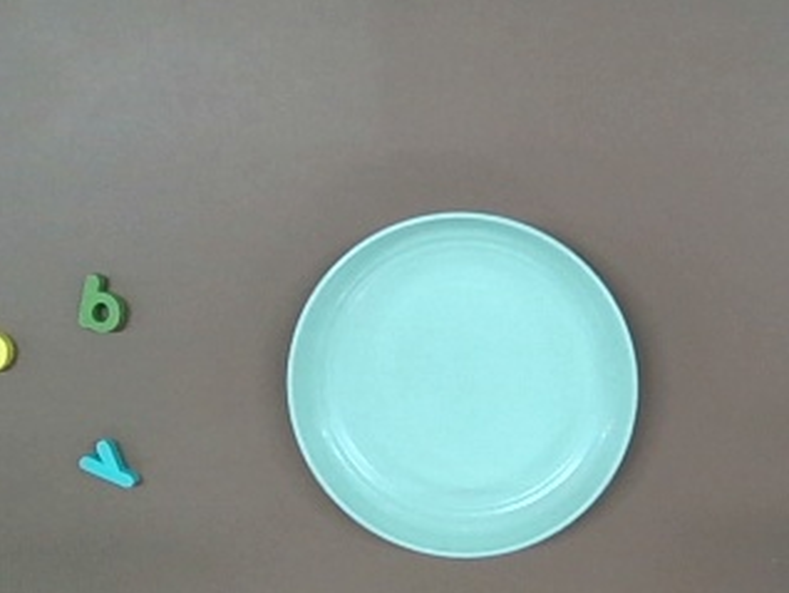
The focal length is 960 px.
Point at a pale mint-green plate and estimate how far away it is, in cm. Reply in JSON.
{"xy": [460, 361], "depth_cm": 56.1}
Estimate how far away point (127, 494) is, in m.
0.59
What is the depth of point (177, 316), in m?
0.57
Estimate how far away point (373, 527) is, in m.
0.56
